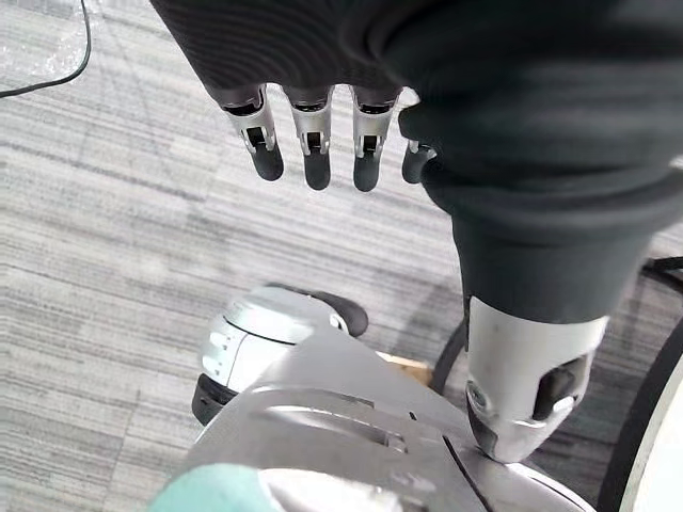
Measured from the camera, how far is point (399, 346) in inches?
22.08

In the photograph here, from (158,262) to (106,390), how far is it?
0.22m

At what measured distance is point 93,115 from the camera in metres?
0.57

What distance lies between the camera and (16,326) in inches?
20.46

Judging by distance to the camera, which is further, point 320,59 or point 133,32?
point 133,32

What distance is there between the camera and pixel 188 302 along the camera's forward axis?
0.54 m

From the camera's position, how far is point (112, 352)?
0.53m

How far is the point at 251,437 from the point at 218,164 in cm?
58.2

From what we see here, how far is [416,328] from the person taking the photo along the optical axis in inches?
22.32

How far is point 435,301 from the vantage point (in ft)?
1.89

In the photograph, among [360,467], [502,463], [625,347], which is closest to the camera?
[360,467]

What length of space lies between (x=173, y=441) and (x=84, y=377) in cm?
17.6

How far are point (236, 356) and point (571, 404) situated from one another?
0.23m

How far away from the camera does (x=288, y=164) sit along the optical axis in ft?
1.92

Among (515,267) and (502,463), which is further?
(502,463)

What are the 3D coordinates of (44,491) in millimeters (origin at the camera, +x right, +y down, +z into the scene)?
(-479, 352, 494)

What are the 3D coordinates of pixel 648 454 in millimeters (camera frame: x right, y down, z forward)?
(202, 128, 217)

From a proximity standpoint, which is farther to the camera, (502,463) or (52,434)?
(52,434)

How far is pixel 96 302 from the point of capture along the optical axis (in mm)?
534

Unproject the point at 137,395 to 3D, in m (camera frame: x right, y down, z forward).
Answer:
(-0.344, 0.208, 0.522)

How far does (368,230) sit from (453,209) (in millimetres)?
521

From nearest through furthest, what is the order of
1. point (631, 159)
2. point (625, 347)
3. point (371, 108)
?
point (631, 159), point (371, 108), point (625, 347)

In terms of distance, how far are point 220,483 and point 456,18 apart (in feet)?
0.30
